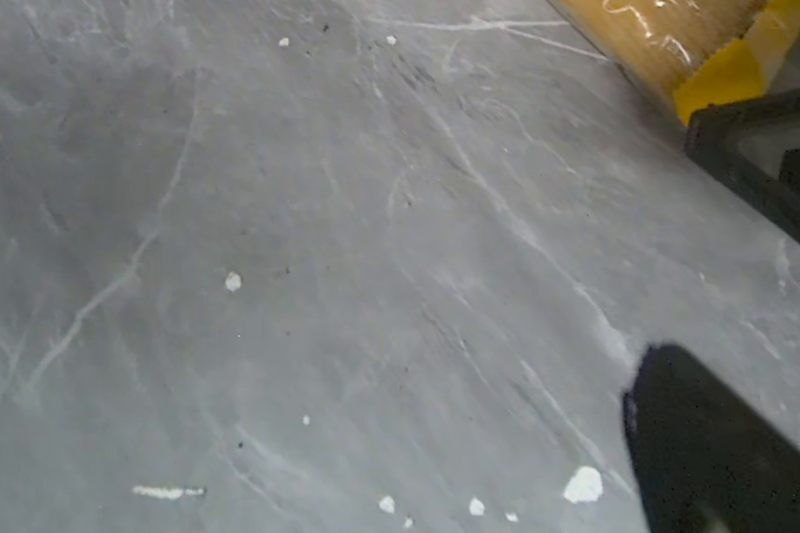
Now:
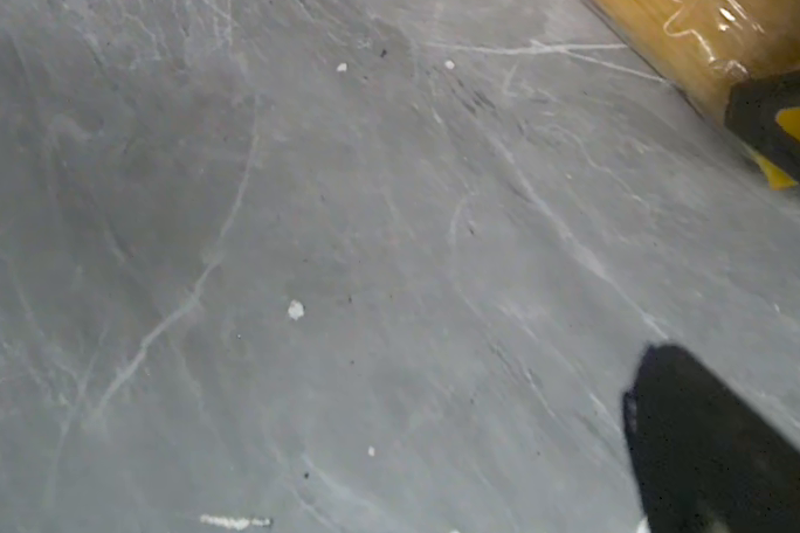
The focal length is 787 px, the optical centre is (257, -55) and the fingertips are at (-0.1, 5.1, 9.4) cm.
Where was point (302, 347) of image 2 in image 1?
[239, 318]
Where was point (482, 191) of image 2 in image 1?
[421, 164]
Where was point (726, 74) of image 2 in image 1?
[663, 50]
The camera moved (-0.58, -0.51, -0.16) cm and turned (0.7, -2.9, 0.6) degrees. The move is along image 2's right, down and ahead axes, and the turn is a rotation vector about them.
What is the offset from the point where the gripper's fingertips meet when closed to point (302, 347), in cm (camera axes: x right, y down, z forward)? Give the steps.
Match in image 1: (239, 318)
Lens distortion: small
Without the rotation = (239, 318) rotated by (-0.7, 2.9, -0.6) degrees = (283, 330)
Parallax in x = 283 - 302 = -19 px
Pixels from centre = 283 - 257 = 26 px
Depth = (focal length * move right - pixels from centre * move ahead) / parallax = (787 * (-0.58) - 26 * (-0.16)) / (-19) = (-456.46 - (-4.16)) / (-19) = -452.3 / (-19) = 23.8 cm
Right of the camera ~ 1.4 cm
Down from the camera ~ 11.4 cm
From the fingertips = (right, down, depth) - fingertips = (1.4, 11.4, 23.8) - (-0.1, 5.1, 9.4) = (1.5, 6.3, 14.4) cm
Would the fingertips close on that exact spot? no
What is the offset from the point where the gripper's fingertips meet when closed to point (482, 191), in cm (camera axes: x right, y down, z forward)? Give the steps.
Match in image 1: (421, 164)
Lens distortion: small
Without the rotation = (421, 164) rotated by (-0.7, 2.9, -0.6) degrees = (466, 175)
Parallax in x = 466 - 482 = -16 px
Pixels from centre = 466 - 257 = 209 px
Depth = (focal length * move right - pixels from centre * move ahead) / parallax = (787 * (-0.58) - 209 * (-0.16)) / (-16) = (-456.46 - (-33.44)) / (-16) = -423.02 / (-16) = 26.4 cm
Right of the camera ~ 7.6 cm
Down from the camera ~ 7.7 cm
From the fingertips = (right, down, depth) - fingertips = (7.6, 7.7, 26.4) - (-0.1, 5.1, 9.4) = (7.7, 2.6, 17.0) cm
Would the fingertips close on that exact spot? no
